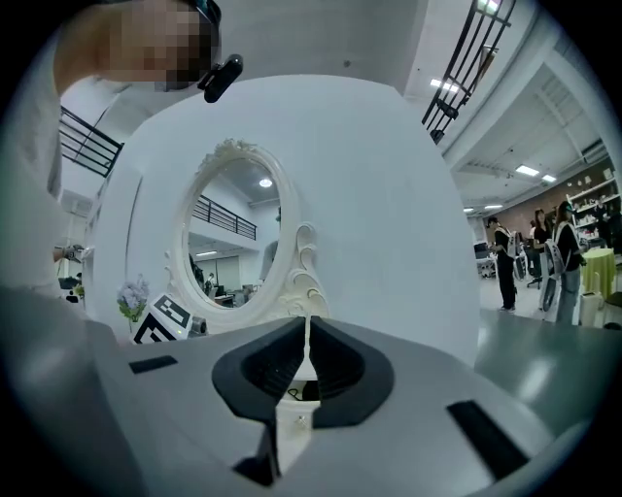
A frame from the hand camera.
Prompt: Depth to the surface at (293, 191), please.
Response: 17.1 in.

Prompt: What distance is the surface at (181, 215) from the camera at?
Response: 19.5 in.

Prompt: In this picture, how far from the camera is the surface at (323, 251)?
Response: 16.7 in.

Prompt: Give the depth of the surface at (443, 211) relative to the camera.
Response: 16.4 in.

Prompt: What's the depth to the surface at (273, 264)?
Response: 15.8 in.

Prompt: Estimate how far from the lens the surface at (417, 268) is.
Response: 15.7 in.

